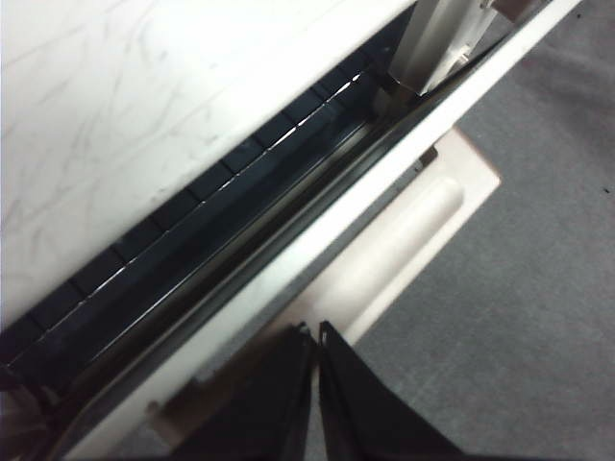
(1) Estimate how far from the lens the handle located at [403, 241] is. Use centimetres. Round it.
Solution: 13
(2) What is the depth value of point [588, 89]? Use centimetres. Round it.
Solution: 40
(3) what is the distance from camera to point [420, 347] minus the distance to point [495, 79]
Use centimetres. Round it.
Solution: 20
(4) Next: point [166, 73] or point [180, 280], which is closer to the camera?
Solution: point [166, 73]
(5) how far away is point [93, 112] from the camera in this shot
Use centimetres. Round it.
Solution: 12
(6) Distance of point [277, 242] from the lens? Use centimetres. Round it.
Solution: 11
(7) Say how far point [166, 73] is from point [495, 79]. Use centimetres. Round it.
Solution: 9
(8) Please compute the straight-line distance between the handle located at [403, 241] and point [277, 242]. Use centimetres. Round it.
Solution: 4
